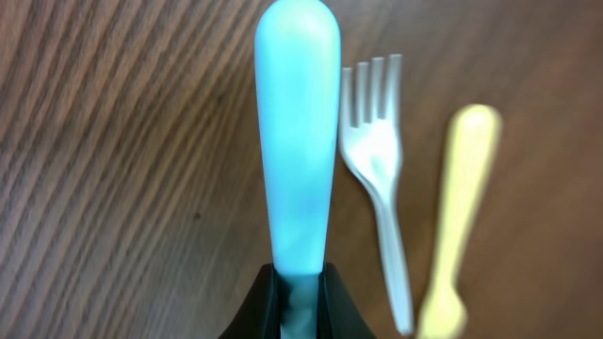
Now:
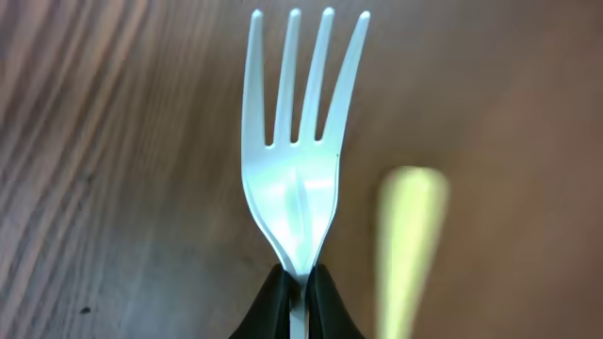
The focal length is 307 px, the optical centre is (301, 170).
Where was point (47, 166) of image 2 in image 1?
[190, 85]
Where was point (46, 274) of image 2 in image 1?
[173, 178]
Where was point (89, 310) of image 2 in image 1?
[199, 214]
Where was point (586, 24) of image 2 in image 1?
out of view
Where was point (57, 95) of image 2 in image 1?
[206, 28]
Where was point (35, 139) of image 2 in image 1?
[185, 63]
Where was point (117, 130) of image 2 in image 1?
[244, 59]
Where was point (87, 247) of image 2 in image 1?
[206, 157]
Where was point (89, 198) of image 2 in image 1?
[215, 114]
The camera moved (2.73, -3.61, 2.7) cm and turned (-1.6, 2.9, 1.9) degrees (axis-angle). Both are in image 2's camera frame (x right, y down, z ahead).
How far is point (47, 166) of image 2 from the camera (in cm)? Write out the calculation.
Match in image 1: (190, 85)
Lens distortion: small
Corrected for the turn = (190, 85) rotated by (1.6, -2.9, -1.9) degrees = (168, 78)
Parallax in x = 168 − 47 = 121 px
Pixels from centre = 168 − 301 = -133 px
Depth = (focal length × move right − pixels from centre × move ahead) ÷ parallax = (307 × 2.73 − (-133) × 2.7) ÷ 121 = (838.11 − (-359.1)) ÷ 121 = 1197.21 ÷ 121 = 9.9 cm
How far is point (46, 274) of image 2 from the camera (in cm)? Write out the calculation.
Match in image 1: (173, 178)
Lens distortion: small
Corrected for the turn = (173, 178) rotated by (1.6, -2.9, -1.9) degrees = (155, 174)
Parallax in x = 155 − 46 = 109 px
Pixels from centre = 155 − 301 = -146 px
Depth = (focal length × move right − pixels from centre × move ahead) ÷ parallax = (307 × 2.73 − (-146) × 2.7) ÷ 109 = (838.11 − (-394.2)) ÷ 109 = 1232.31 ÷ 109 = 11.3 cm
